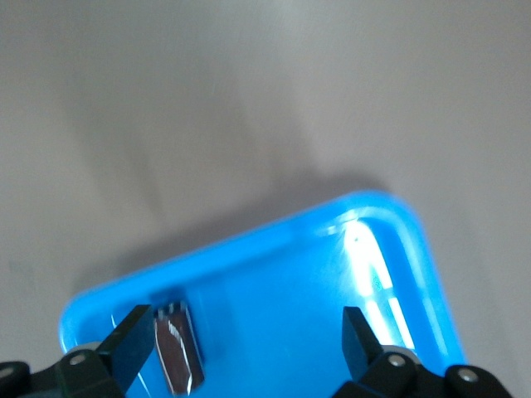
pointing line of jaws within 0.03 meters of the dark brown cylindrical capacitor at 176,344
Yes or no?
no

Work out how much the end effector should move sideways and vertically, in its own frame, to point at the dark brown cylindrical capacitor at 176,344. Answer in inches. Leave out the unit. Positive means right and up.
[-2.1, -1.6]

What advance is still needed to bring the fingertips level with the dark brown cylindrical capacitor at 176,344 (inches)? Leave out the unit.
2.1

